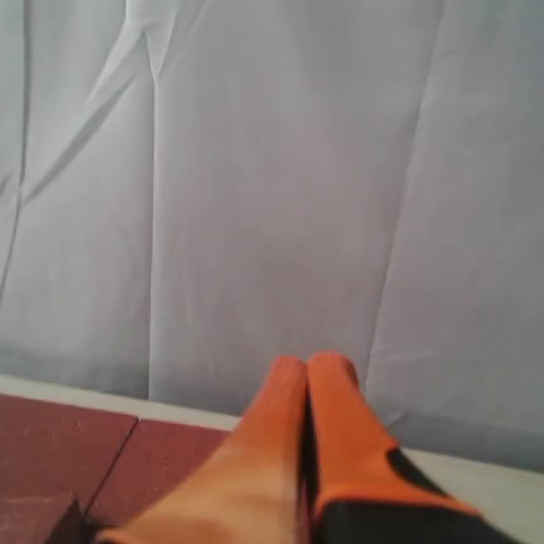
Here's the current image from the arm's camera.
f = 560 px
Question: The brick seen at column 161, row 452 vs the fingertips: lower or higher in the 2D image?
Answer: Lower.

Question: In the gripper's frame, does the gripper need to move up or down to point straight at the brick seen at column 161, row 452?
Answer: Down.

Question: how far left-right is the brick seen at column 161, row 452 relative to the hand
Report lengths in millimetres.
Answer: 125 millimetres to the left.

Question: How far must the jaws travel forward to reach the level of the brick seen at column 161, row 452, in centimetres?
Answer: 29.3 centimetres.

